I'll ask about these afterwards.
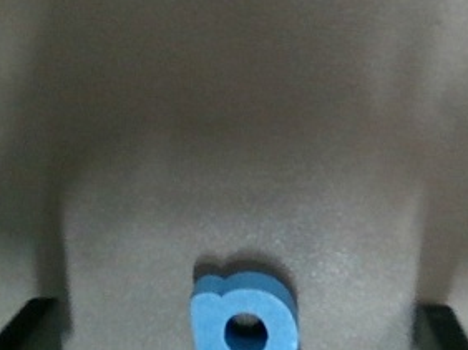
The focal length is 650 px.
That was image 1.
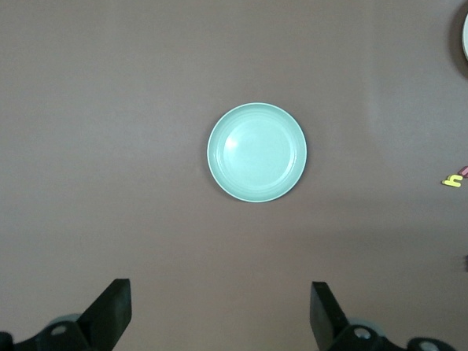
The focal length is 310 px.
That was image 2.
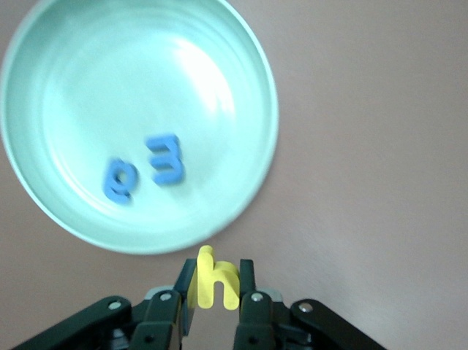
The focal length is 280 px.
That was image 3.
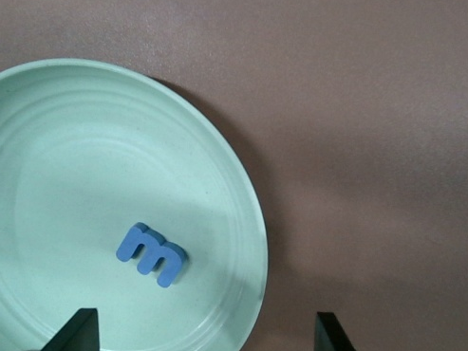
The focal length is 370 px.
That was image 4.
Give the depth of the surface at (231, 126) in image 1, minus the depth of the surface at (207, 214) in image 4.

-6.8cm

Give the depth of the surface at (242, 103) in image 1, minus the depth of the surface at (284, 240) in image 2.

-51.0cm

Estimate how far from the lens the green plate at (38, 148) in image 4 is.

about 21.2cm

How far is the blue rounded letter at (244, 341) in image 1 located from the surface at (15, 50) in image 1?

about 8.2cm

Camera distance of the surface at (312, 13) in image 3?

about 21.3cm

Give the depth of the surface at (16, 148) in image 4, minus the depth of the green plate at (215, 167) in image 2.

-41.5cm

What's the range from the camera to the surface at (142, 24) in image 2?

about 63.7cm

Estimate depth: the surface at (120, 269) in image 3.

about 24.0cm

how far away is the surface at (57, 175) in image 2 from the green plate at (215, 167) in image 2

about 34.4cm

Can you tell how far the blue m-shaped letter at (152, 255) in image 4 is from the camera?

about 20.5cm

